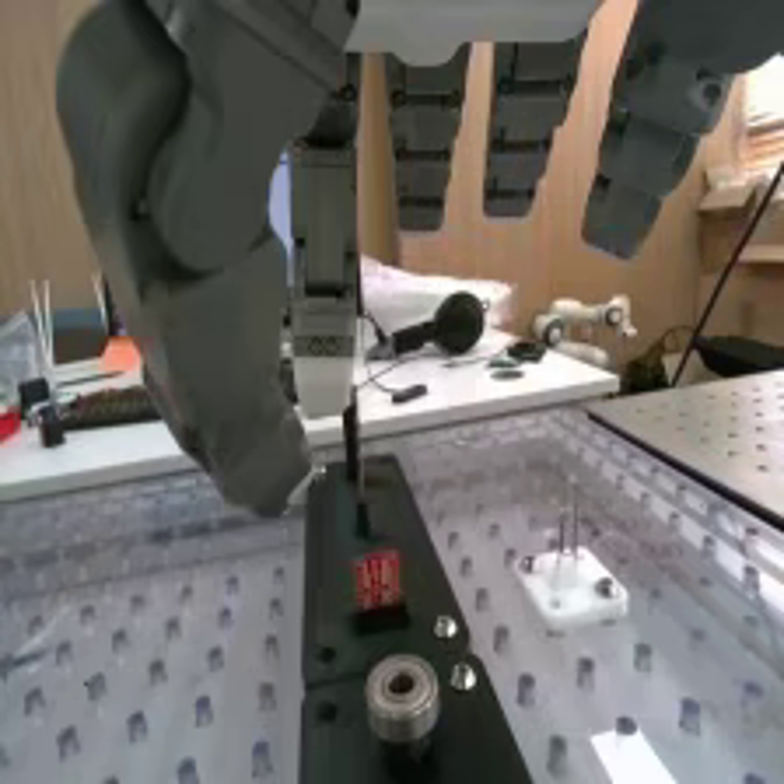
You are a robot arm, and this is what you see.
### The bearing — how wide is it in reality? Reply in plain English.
It's about 2.2 cm across.

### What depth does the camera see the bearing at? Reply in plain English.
It's roughly 14.8 cm from the lens.

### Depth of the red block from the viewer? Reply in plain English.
20.8 cm from the camera.

